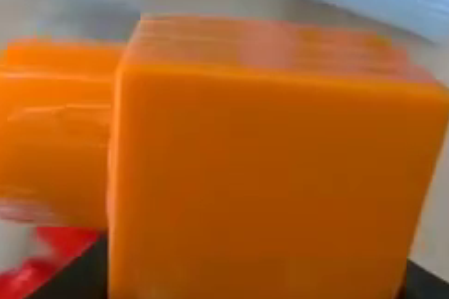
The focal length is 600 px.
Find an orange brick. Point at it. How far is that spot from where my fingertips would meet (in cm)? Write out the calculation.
Where the fingertips would meet: pixel (230, 255), depth ≈ 11.0 cm
Orange brick: pixel (263, 203), depth ≈ 7.2 cm
Forward = object depth − fingertip depth = 7.2 − 11.0 = -3.8 cm
Right of the fingertips ≈ 0.0 cm
Down from the fingertips ≈ -1.3 cm
Distance = √(forward² + right² + down²) = √((-3.8)² + 0.0² + (-1.3)²) = 4.0 cm
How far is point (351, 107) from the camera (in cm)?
6.6
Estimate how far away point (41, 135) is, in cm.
8.6
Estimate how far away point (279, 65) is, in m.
0.068
